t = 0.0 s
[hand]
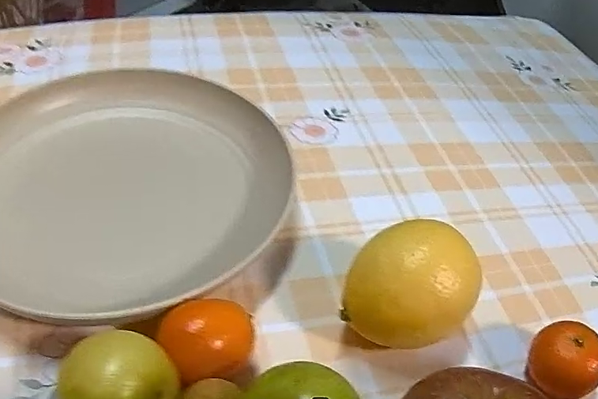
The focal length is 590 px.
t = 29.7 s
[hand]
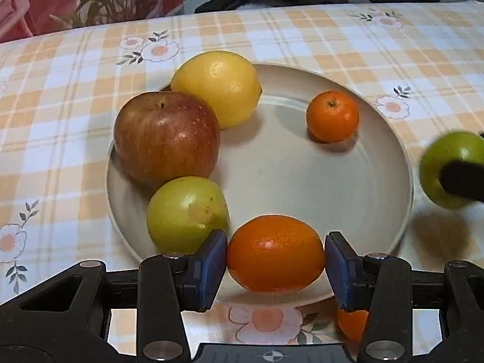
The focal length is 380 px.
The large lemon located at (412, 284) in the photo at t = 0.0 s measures 56 millimetres across.
